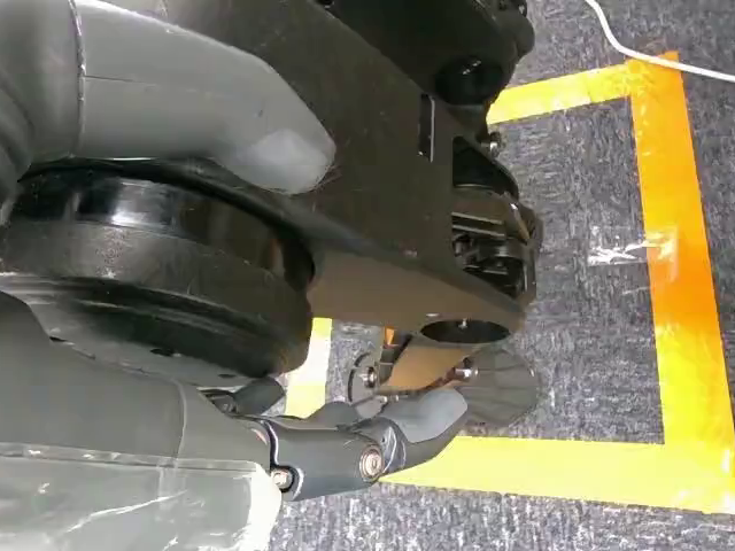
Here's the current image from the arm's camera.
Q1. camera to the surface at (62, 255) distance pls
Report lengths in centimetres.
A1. ~12.4cm

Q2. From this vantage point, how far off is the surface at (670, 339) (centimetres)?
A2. ~59.1cm

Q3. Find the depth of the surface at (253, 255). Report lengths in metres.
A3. ~0.154m

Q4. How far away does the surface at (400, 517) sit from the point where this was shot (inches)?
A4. ~24.7in

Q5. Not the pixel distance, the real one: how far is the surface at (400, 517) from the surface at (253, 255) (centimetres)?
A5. ~57.2cm

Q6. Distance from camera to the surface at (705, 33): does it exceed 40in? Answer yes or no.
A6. no

